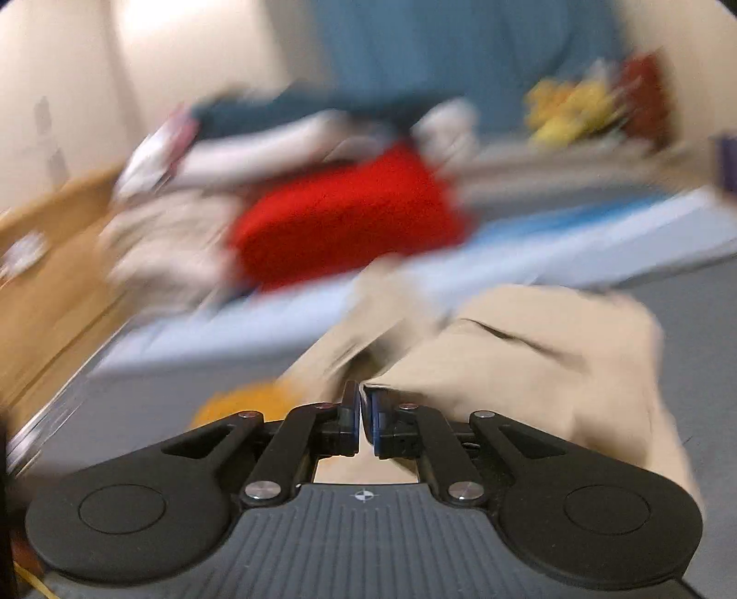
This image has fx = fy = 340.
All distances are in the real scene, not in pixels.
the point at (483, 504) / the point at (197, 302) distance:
99.7 cm
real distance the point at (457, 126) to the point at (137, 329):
132.2 cm
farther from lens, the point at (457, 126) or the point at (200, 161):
the point at (457, 126)
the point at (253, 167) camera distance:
81.9 cm
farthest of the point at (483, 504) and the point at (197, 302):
the point at (197, 302)
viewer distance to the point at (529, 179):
104.9 cm
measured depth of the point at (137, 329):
97.7 cm
